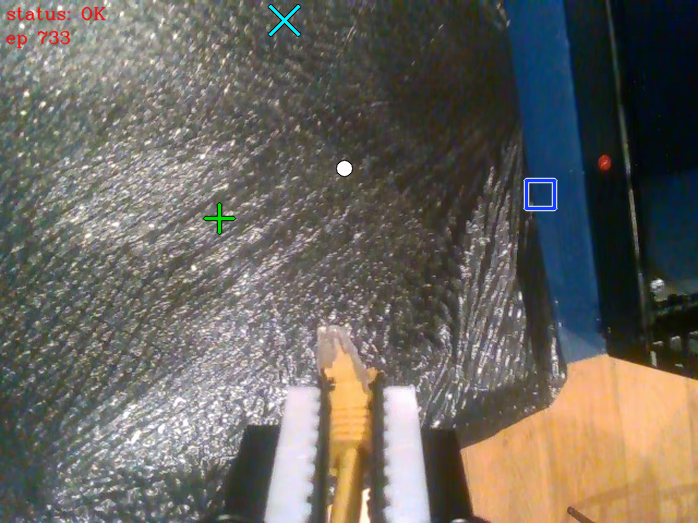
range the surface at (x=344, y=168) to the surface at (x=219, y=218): 3.1 inches
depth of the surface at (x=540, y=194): 19.0 inches
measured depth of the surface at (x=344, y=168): 15.2 inches
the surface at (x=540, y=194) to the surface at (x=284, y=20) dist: 8.8 inches
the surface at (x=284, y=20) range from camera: 14.6 inches
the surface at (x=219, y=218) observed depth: 14.3 inches
